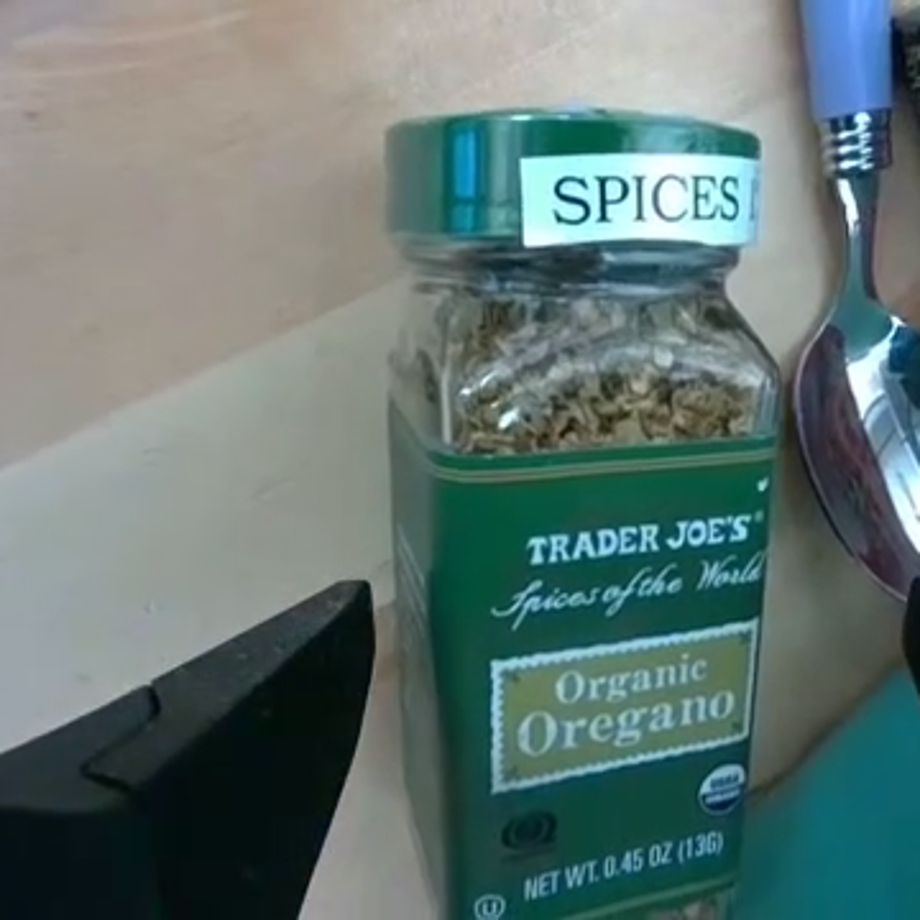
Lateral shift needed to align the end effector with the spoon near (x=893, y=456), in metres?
0.042 metres to the right
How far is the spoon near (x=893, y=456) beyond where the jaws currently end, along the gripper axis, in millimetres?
30 millimetres
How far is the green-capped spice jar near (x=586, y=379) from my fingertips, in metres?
0.040 metres
